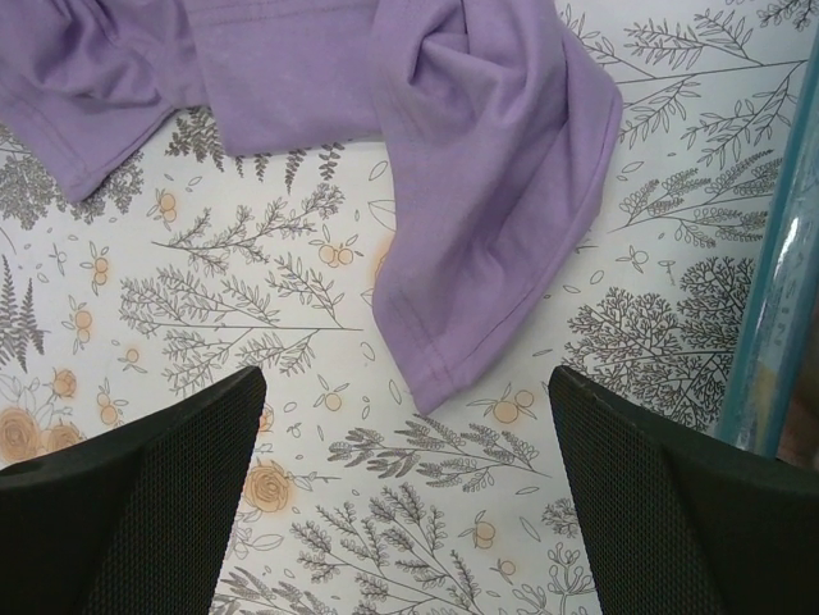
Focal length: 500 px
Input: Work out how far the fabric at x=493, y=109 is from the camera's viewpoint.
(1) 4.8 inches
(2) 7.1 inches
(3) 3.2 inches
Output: 2
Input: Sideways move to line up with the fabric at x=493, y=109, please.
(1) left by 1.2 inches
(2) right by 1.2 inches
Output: 2
